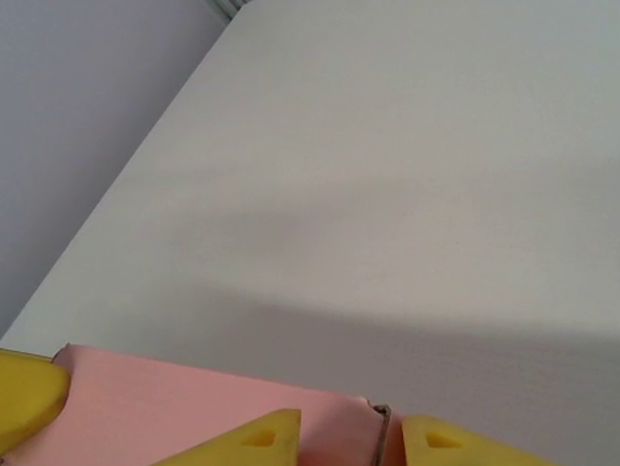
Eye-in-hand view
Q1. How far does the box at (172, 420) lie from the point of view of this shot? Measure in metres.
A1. 0.112 metres.

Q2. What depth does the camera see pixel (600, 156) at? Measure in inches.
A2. 8.0 inches.

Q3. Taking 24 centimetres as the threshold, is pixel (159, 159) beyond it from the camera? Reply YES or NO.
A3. YES.

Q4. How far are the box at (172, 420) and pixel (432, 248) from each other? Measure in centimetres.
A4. 15.3 centimetres.

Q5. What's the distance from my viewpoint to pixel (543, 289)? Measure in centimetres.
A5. 18.6 centimetres.

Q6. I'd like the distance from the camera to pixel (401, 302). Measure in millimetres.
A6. 228 millimetres.

